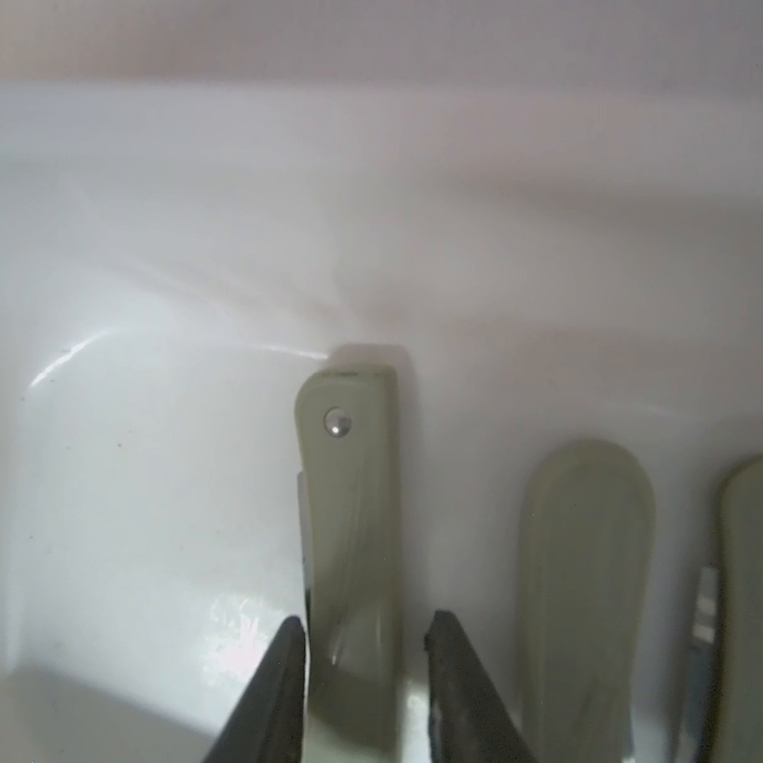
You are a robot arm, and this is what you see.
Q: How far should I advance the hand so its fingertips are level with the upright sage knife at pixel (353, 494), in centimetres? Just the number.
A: 0.9
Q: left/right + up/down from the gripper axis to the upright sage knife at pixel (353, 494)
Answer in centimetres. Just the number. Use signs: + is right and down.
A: (0.1, -3.0)
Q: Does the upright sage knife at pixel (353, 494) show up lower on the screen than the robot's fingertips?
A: no
